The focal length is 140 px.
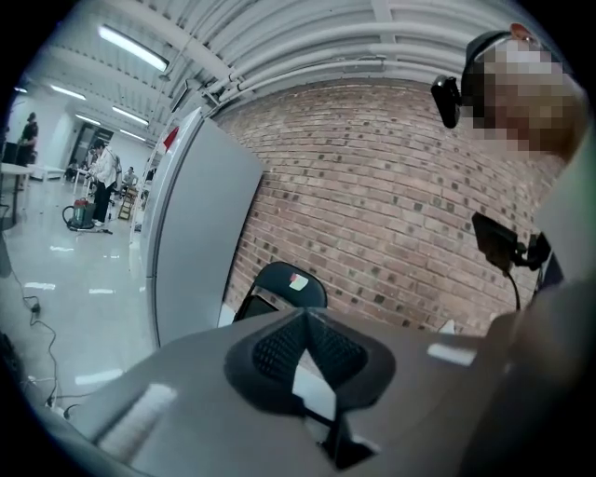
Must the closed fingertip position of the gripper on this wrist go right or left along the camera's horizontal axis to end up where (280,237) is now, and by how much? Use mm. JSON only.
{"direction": "left", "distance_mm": 138}

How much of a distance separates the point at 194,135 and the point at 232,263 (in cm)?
87.3

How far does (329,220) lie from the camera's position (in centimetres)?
73.1

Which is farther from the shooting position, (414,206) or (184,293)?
(184,293)

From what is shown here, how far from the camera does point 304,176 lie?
82.6cm

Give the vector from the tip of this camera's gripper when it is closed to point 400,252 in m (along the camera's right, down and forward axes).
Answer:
(0.445, 0.005, 0.458)

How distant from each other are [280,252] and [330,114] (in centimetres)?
102.1

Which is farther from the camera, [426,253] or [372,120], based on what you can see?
[372,120]

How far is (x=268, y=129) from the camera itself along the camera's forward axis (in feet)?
3.408

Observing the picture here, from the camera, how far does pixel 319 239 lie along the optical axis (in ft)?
2.441

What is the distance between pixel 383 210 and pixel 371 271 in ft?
0.989

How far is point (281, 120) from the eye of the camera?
986 millimetres

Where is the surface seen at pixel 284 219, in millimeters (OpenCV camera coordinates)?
(-108, -122, 854)

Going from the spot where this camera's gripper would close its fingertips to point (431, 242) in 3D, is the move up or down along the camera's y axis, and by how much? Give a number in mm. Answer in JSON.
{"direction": "up", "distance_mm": 38}

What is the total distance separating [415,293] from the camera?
0.517m

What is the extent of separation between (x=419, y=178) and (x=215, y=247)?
1.198 m

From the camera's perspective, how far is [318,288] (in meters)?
0.680

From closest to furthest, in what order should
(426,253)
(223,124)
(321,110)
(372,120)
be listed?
(426,253), (372,120), (321,110), (223,124)

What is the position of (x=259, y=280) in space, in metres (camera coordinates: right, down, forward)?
(-0.252, 0.247, 0.795)

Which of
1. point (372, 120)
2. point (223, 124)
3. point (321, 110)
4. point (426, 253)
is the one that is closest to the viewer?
point (426, 253)

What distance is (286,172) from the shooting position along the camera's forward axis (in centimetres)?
88.9

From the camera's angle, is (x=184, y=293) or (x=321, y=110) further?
(x=321, y=110)

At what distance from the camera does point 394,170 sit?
60.6cm

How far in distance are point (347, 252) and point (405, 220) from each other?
0.317 m

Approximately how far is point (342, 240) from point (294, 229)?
28.2 centimetres

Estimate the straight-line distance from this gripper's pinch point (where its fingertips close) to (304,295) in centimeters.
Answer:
62.3

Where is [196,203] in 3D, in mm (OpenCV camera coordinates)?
(-534, -182, 607)
